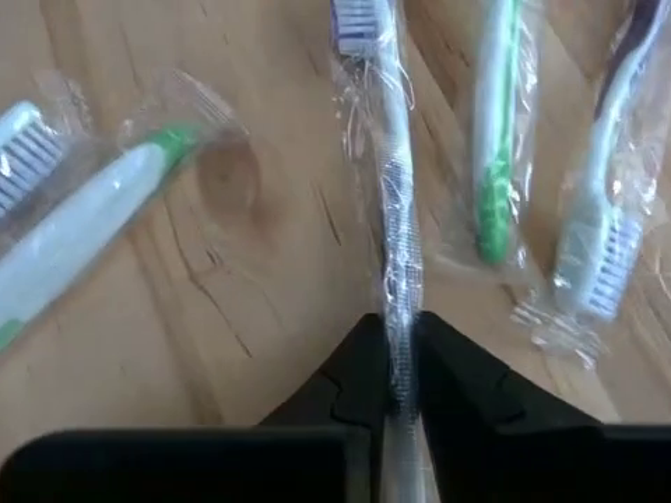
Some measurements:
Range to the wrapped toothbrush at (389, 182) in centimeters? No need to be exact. Estimated at 11 cm.
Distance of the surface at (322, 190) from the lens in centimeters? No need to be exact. Maybe 12 cm.
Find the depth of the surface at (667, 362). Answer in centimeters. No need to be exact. About 11 cm.
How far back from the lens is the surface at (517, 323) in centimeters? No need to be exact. Depth: 11 cm.
